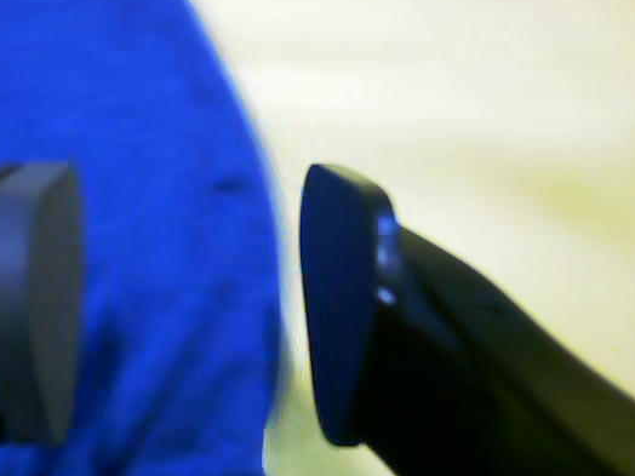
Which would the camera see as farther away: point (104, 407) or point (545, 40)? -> It's point (545, 40).
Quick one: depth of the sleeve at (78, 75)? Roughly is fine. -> 207 mm from the camera.
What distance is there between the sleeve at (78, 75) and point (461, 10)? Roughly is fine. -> 126 mm or so.
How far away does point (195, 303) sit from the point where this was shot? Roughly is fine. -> It's 189 mm away.
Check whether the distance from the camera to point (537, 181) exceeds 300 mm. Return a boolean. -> false
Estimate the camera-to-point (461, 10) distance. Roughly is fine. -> Roughly 224 mm.
